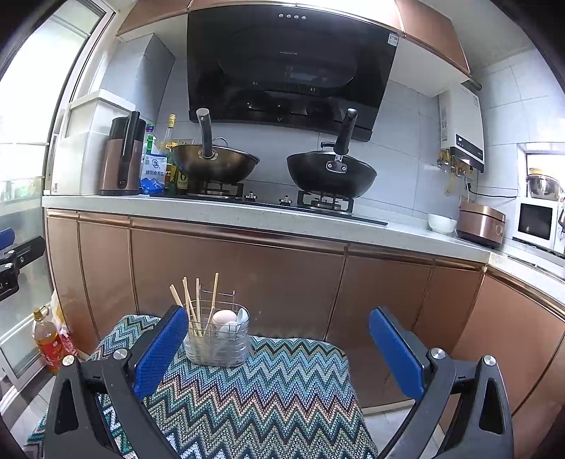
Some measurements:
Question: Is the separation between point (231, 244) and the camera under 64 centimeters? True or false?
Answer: True.

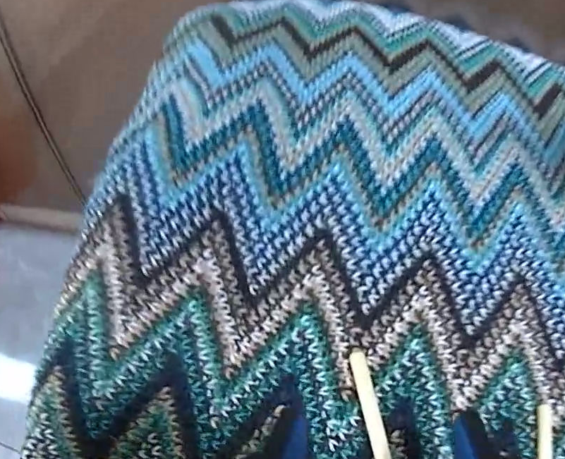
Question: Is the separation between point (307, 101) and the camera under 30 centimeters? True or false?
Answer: True.

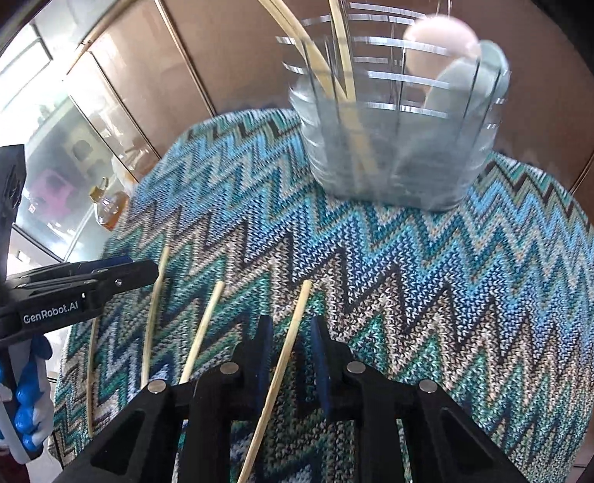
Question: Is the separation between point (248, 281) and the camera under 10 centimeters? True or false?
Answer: False.

